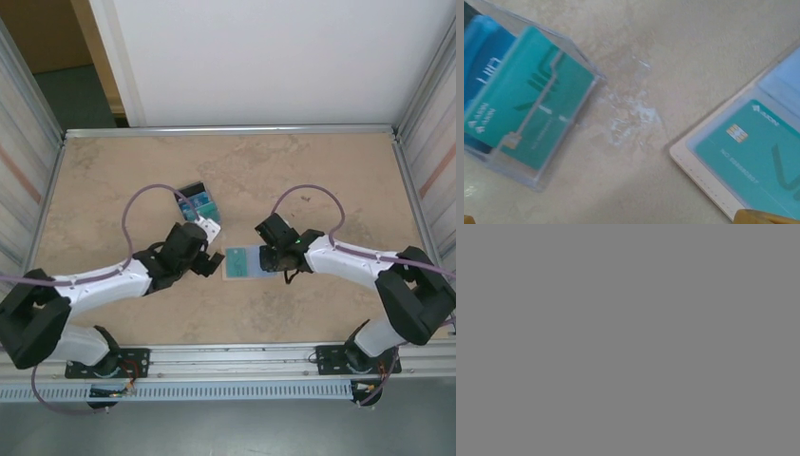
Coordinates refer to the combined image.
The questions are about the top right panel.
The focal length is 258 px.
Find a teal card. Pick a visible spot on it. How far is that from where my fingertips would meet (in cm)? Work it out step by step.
Where the fingertips would meet: pixel (601, 223), depth ~ 9.4 cm
Teal card: pixel (760, 158), depth ~ 15.6 cm
Forward = object depth - fingertip depth = 15.6 - 9.4 = 6.2 cm
Right of the fingertips ~ 9.8 cm
Down from the fingertips ~ -1.6 cm
Total distance = sqrt(forward**2 + right**2 + down**2) = sqrt(6.2**2 + 9.8**2 + (-1.6)**2) = 11.7 cm
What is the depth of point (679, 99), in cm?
19.0
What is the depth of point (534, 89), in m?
0.185
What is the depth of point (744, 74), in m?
0.183
